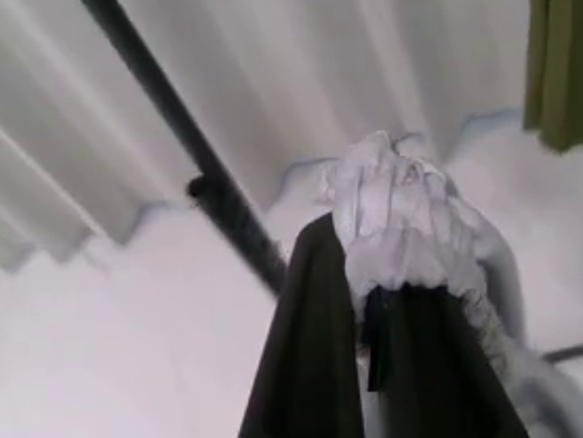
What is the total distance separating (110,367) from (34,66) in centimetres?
66.1

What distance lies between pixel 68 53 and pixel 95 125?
217mm

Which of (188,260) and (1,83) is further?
(188,260)

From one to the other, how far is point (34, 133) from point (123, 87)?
0.756 feet

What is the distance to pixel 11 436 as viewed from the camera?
1.504 m

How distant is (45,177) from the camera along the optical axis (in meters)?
1.504

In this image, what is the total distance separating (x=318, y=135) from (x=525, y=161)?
44.8 cm

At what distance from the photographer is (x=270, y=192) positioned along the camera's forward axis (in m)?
1.605

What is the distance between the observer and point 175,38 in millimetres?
1261

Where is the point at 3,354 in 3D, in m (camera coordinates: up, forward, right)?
(-0.333, 1.654, -0.705)

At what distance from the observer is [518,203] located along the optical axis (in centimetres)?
140.0

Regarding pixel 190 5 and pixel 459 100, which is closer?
pixel 190 5

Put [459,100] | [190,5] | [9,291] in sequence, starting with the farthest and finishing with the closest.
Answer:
1. [9,291]
2. [459,100]
3. [190,5]

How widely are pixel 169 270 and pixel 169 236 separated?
9.9 centimetres

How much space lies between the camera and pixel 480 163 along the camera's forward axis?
1495mm

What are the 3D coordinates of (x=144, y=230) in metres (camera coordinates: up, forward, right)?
(-0.031, 1.726, -0.371)

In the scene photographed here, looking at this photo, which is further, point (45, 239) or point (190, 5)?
point (45, 239)

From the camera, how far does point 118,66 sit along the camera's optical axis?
1.329 m

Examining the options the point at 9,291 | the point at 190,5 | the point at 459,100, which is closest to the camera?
the point at 190,5

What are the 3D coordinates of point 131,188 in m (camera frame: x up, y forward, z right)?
(0.073, 1.678, -0.390)

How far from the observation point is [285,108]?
1.481 m

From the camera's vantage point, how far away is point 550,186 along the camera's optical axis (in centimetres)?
139.7

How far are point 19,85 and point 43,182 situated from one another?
0.273 metres
